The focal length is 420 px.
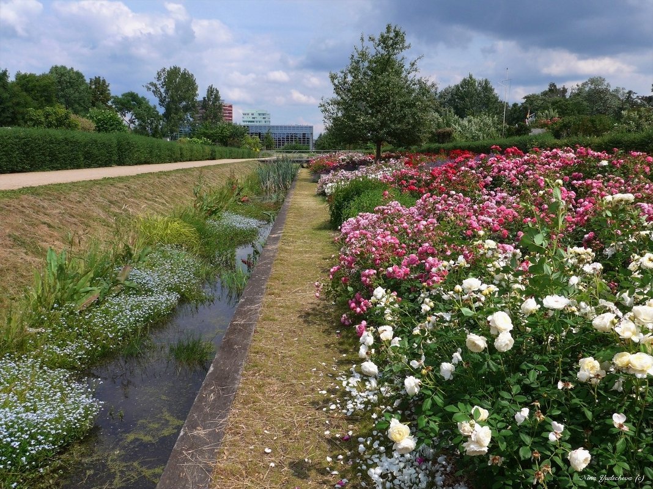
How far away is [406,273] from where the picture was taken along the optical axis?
330 cm

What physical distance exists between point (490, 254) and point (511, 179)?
3476 mm

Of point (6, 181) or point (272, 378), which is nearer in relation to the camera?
point (272, 378)

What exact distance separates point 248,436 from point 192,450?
31 centimetres

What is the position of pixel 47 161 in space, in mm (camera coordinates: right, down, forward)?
(-8695, -2596, 13156)

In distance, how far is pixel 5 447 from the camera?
90.3 inches

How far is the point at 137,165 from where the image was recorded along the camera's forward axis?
18.8m

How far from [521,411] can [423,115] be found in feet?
56.5

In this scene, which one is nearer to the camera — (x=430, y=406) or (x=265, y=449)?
(x=430, y=406)

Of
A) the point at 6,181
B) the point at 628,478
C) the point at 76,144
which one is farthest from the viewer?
the point at 76,144

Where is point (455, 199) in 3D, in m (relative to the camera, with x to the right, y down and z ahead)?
(1.57, -0.54, 5.12)

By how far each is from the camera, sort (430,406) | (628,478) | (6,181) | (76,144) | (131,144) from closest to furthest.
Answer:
1. (628,478)
2. (430,406)
3. (6,181)
4. (76,144)
5. (131,144)

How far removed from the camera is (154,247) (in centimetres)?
633

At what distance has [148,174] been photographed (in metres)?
12.0

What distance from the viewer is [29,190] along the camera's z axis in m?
6.90

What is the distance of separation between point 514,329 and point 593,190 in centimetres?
290

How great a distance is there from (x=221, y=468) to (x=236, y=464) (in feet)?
0.26

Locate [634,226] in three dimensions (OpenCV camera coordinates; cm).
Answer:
(205, -12, 281)

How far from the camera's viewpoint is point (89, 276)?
4273mm

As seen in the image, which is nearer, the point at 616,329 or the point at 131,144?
the point at 616,329

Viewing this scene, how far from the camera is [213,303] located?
518cm

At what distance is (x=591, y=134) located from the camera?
64.6 feet

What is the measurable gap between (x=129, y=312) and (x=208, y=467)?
101 inches
